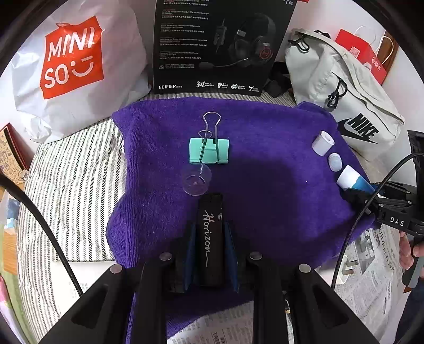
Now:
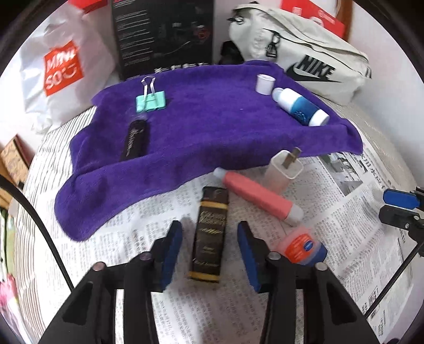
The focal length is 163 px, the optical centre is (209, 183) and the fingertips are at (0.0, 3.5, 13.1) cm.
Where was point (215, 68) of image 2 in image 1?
[278, 108]
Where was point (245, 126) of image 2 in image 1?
[311, 212]
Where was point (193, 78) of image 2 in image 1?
[253, 117]
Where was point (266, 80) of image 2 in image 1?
[327, 142]
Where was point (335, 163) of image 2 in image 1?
[363, 243]
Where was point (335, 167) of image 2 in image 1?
[361, 247]
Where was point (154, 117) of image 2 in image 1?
[213, 177]
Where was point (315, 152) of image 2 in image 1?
[354, 238]
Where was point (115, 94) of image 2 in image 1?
[151, 120]
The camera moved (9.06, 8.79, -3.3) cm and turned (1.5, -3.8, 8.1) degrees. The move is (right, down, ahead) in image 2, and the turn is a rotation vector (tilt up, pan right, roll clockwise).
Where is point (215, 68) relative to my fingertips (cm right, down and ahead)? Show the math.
Same point in image 1: (278, 108)
Lens distortion: too large to triangulate
Depth by eye ≈ 24.0 cm
Right of the camera ≈ 1.2 cm
Down from the camera ≈ -21.0 cm
From the fingertips = (right, down, depth) - fingertips = (1.2, -21.0, 24.0) - (0.0, 3.5, 13.1) = (1.2, -24.5, 10.9) cm
Between the fingers? no
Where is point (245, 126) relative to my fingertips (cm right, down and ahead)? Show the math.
Same point in image 1: (311, 212)
Lens distortion: too large to triangulate
Depth by eye ≈ 18.7 cm
Right of the camera ≈ 4.4 cm
Down from the camera ≈ -7.0 cm
From the fingertips = (right, down, depth) - fingertips = (4.4, -7.0, 18.7) - (0.0, 3.5, 13.1) = (4.4, -10.5, 5.6) cm
Between the fingers? no
